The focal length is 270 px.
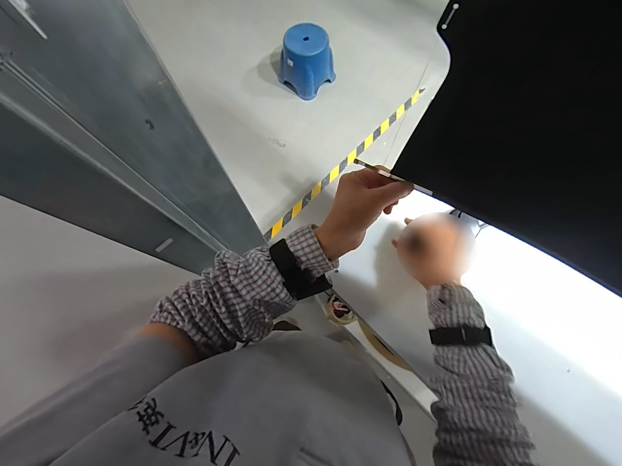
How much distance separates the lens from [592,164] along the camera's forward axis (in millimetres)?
429

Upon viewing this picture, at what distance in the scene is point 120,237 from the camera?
409 mm

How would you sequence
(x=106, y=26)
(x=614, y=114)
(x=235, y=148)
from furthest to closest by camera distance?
(x=235, y=148) > (x=614, y=114) > (x=106, y=26)

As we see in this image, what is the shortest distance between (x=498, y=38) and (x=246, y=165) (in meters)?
1.194

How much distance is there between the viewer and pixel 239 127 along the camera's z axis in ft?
4.513

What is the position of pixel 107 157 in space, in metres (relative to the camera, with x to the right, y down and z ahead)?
(-0.258, -0.096, 0.339)

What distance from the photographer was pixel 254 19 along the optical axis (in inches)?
83.73

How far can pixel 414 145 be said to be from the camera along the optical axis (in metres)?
0.684

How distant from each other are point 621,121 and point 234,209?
0.731 meters

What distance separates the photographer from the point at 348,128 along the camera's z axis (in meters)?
1.576

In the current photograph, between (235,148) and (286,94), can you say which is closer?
(235,148)

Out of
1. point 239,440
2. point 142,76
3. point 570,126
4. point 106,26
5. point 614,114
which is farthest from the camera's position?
point 570,126

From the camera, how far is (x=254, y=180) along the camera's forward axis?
60.44 inches

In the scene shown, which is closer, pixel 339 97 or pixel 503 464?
pixel 503 464

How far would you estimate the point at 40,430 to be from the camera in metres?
0.159

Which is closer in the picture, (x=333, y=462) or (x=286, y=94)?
(x=333, y=462)

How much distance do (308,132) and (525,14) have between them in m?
1.178

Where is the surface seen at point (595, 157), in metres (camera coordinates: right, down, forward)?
(0.453, -0.121, 0.427)

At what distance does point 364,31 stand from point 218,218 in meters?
1.521

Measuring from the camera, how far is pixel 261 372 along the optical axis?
0.796 feet

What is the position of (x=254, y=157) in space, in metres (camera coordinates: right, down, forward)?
(-0.317, -0.418, 1.482)

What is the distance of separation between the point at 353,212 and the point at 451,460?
28.9cm

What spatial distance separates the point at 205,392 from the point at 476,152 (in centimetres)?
66.4
